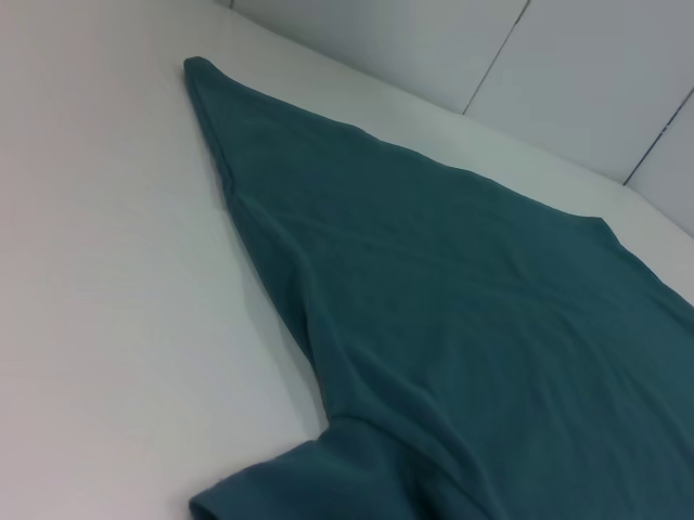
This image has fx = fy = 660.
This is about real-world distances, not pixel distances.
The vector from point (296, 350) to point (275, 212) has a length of 0.133 metres.
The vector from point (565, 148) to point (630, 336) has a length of 0.673 metres.
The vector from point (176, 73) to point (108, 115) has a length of 0.153 metres.
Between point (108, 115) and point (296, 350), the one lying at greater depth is point (108, 115).
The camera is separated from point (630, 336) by 0.532 metres.
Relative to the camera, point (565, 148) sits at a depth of 1.135 metres.
